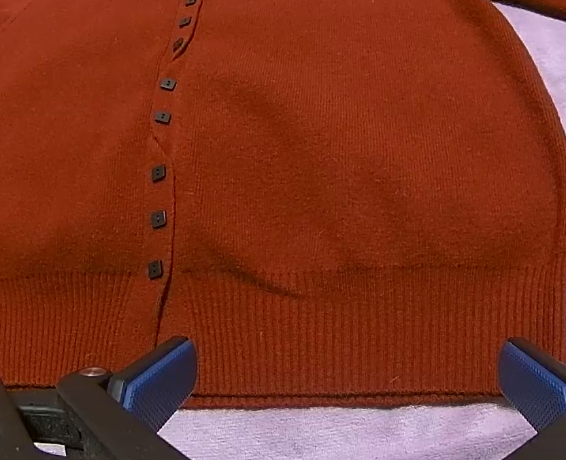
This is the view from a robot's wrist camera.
[INFO] nearer item, the spot at <436, 383> vs the spot at <35, 260>: The spot at <436, 383>.
[INFO] the spot at <474, 388> observed depth: 227 mm.
[INFO] depth order the spot at <355, 19> vs the spot at <235, 353> - farther: The spot at <355, 19>.
[INFO] viewer distance to the spot at <325, 46>: 326 mm.
[INFO] the spot at <225, 6> distance from lens: 366 mm.
[INFO] distance from the spot at <325, 46> to the spot at <225, 6>: 98 mm.
[INFO] d(the spot at <474, 388>, the spot at <235, 353>): 121 mm.
[INFO] range the spot at <355, 19> to the spot at <436, 383>: 250 mm.
